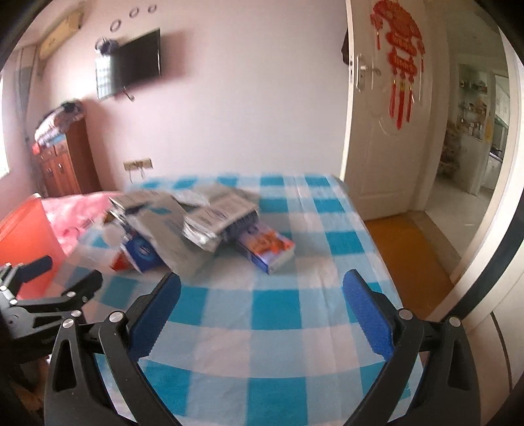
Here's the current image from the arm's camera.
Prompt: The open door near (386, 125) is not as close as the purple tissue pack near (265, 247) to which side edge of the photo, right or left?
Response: left

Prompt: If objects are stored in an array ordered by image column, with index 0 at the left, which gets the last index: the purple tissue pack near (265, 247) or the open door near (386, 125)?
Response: the open door

